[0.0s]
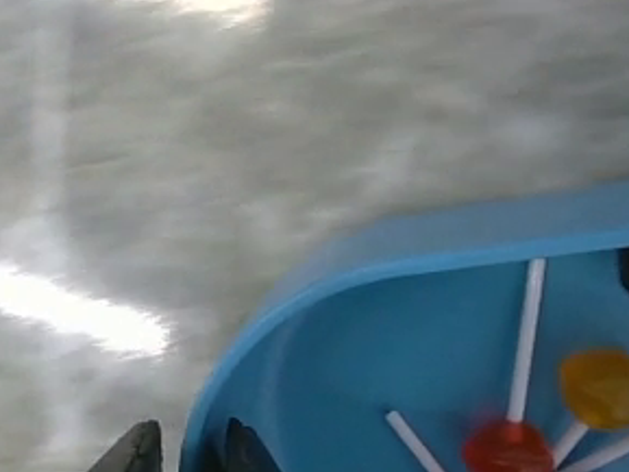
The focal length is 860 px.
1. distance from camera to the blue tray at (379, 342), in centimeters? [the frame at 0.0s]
about 15.7cm
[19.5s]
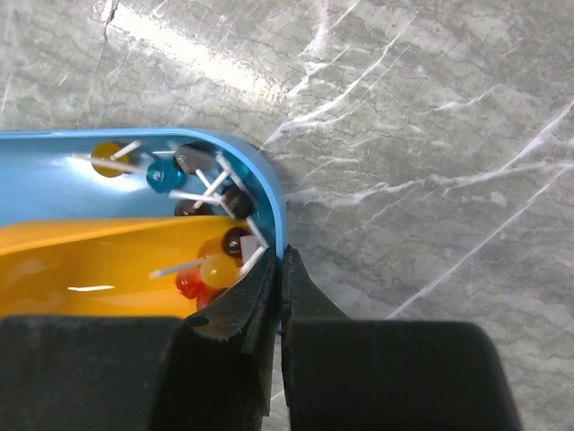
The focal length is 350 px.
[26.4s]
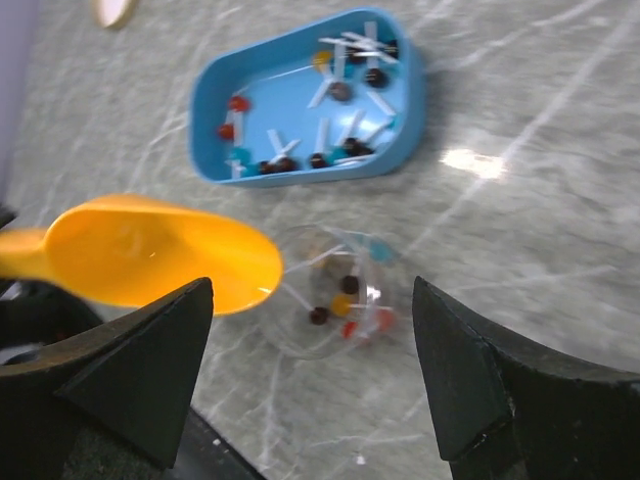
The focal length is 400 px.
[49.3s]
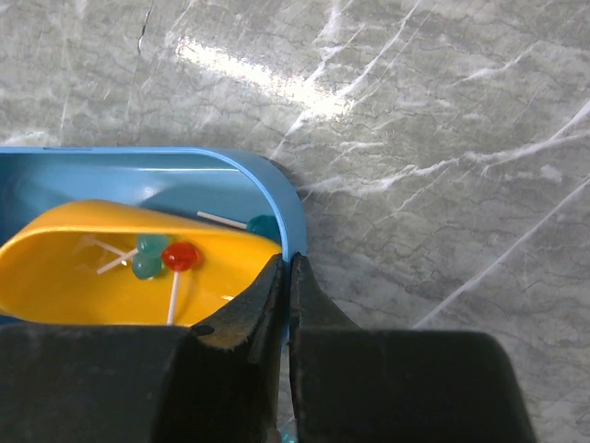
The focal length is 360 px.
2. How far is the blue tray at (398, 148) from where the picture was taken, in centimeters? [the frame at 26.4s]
about 24.6cm
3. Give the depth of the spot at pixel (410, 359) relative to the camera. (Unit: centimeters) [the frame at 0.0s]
about 15.7cm
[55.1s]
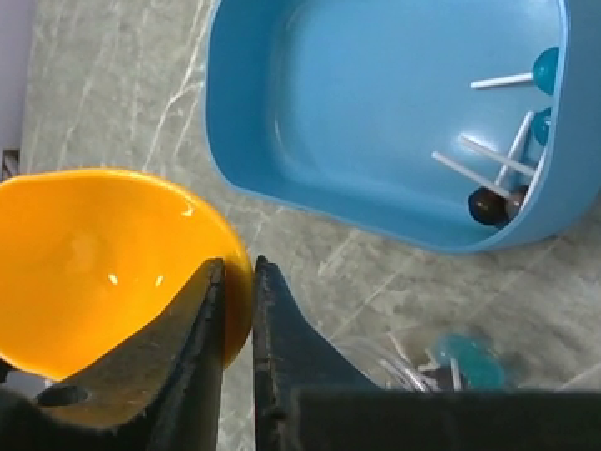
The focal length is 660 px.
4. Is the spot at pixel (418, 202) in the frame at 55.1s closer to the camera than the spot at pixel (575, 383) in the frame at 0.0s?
no
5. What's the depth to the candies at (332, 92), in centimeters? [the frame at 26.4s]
about 28.7cm
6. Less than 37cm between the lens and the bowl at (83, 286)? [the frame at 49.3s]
yes
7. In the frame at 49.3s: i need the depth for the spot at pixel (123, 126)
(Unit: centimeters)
about 19.0cm
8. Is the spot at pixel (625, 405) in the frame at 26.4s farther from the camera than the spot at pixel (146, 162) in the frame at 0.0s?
no
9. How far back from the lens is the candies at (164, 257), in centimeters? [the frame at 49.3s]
about 17.9cm
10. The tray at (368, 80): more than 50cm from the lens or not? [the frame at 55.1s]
no
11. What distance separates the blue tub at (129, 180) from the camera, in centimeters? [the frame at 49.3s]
about 18.7cm
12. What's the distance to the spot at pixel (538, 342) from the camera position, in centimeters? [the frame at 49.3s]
about 15.9cm
